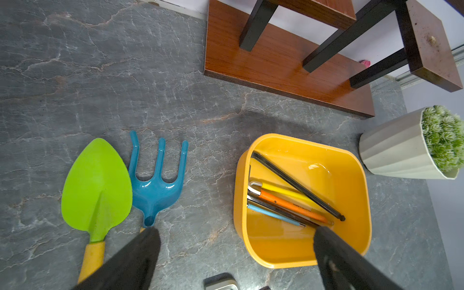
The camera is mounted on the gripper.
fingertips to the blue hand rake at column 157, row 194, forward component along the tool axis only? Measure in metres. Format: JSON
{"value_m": 0.104}
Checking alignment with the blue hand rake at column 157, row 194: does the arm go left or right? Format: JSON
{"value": "left"}
